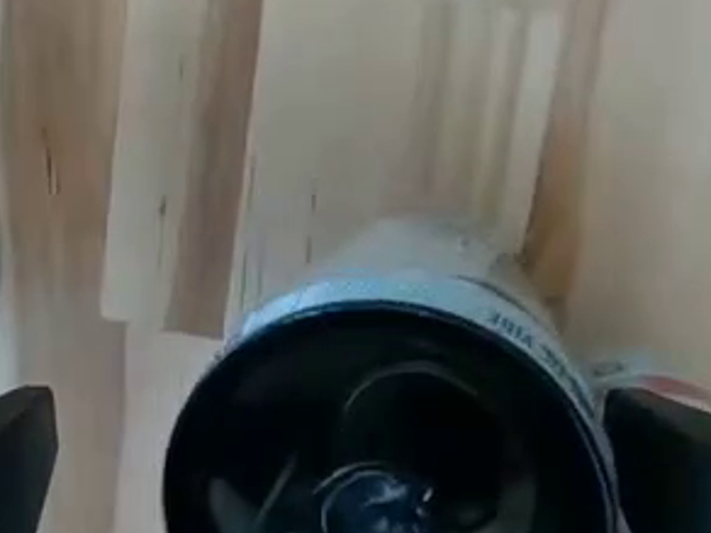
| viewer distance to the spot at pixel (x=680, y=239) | 9.2in |
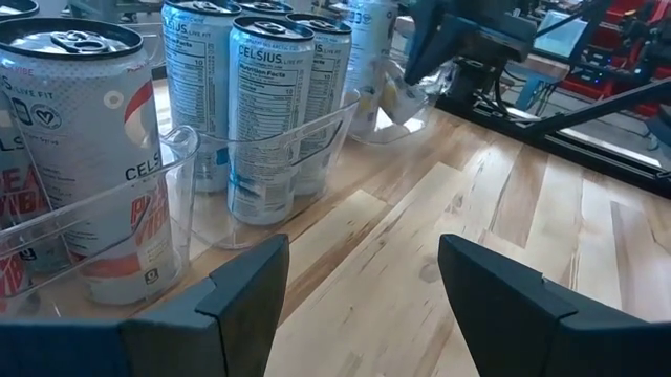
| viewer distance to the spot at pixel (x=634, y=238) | 15.7in |
